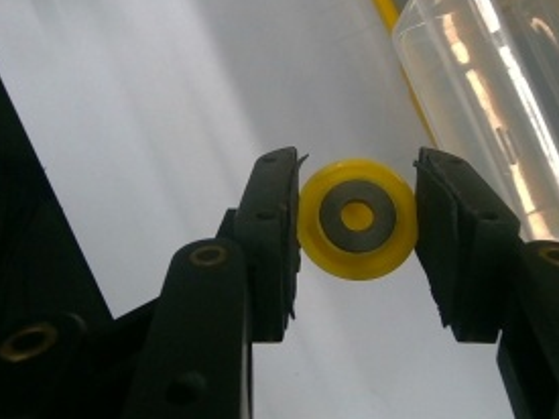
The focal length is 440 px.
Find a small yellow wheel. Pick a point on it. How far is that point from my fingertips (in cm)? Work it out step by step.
Where the fingertips would meet: at (357, 200), depth ≈ 11.2 cm
Small yellow wheel: at (356, 232), depth ≈ 8.7 cm
Ahead = object depth − fingertip depth = 8.7 − 11.2 = -2.5 cm
Right of the fingertips ≈ -0.2 cm
Down from the fingertips ≈ 0.5 cm
Distance = √(ahead² + right² + down²) = √((-2.5)² + (-0.2)² + 0.5²) = 2.6 cm
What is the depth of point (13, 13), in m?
0.377
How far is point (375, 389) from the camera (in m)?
0.392
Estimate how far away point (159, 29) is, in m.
0.388
